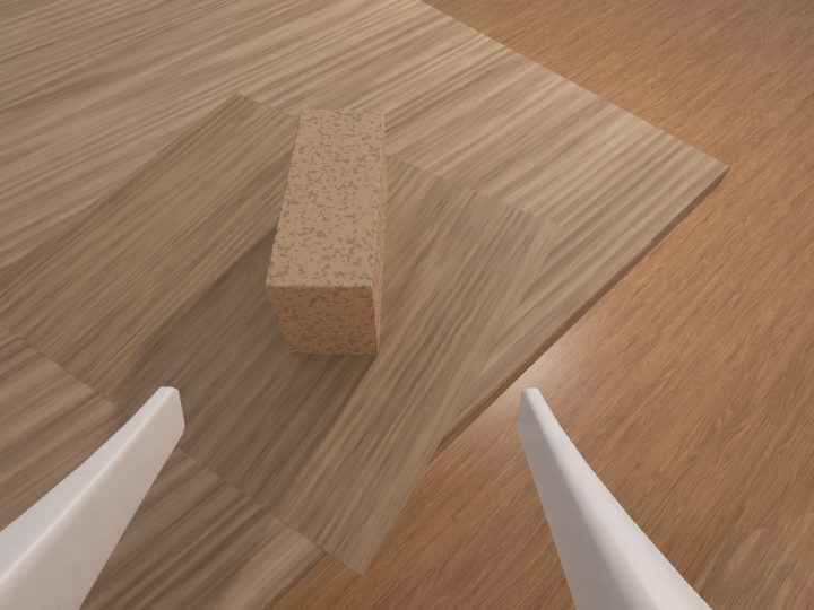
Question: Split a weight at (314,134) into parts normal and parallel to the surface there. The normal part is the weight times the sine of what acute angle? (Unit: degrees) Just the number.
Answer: 90

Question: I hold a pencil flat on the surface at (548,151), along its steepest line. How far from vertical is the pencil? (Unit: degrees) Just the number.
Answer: 90

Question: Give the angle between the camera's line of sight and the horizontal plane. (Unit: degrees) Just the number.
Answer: 57

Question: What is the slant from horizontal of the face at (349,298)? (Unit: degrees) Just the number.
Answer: 90

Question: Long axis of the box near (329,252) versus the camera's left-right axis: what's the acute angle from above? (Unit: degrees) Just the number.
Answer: 89

